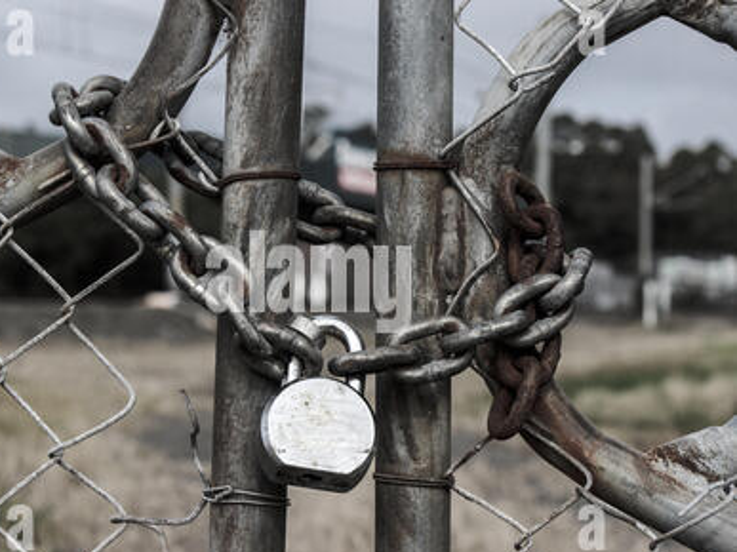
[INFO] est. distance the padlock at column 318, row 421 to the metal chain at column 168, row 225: 11 cm
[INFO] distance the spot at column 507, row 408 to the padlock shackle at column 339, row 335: 9 cm
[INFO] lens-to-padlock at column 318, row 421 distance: 67 cm
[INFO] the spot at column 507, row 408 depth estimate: 69 cm
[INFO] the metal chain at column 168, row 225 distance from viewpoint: 68 cm
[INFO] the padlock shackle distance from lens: 71 cm
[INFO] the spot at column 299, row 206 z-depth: 74 cm
